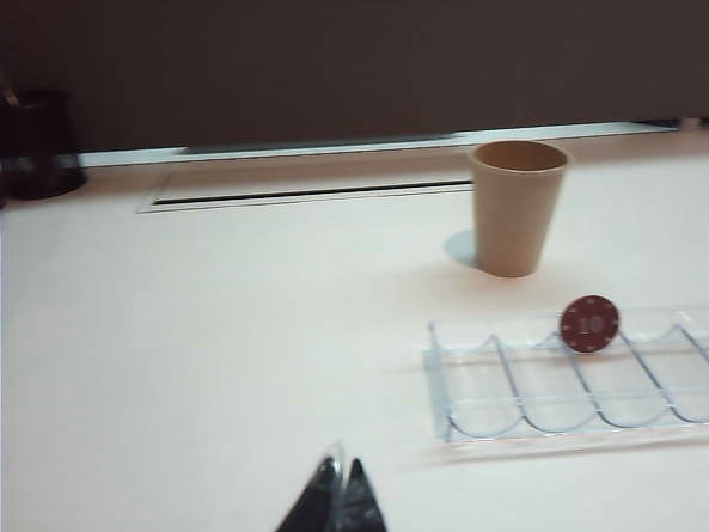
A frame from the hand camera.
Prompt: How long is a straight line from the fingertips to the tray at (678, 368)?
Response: 298 millimeters

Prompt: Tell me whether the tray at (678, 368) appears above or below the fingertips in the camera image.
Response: above

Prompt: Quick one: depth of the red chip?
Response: 337 millimeters

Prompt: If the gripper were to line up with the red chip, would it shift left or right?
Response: right

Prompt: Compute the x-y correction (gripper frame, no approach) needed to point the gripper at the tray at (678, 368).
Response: right by 180 millimeters and down by 136 millimeters

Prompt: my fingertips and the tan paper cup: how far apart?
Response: 320 millimeters

